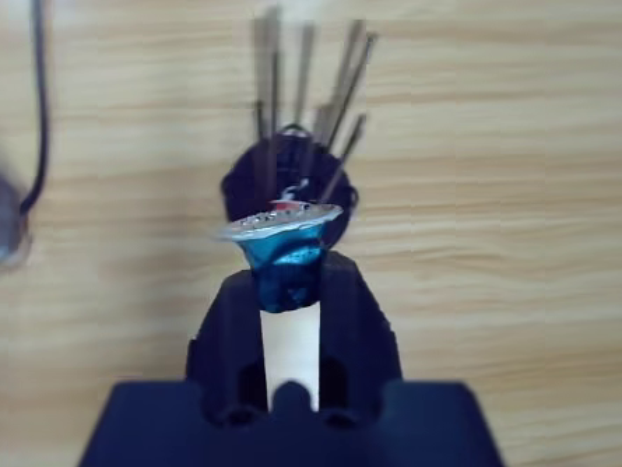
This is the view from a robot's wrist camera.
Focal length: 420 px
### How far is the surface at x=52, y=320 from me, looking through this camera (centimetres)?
32.6 centimetres, roughly.

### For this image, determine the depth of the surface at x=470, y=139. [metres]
0.400 metres, roughly.

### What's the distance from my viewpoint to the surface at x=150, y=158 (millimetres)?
Approximately 361 millimetres.

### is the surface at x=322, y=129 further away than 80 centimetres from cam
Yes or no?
No.

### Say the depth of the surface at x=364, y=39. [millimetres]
402 millimetres from the camera.

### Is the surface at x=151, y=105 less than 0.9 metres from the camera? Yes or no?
Yes.

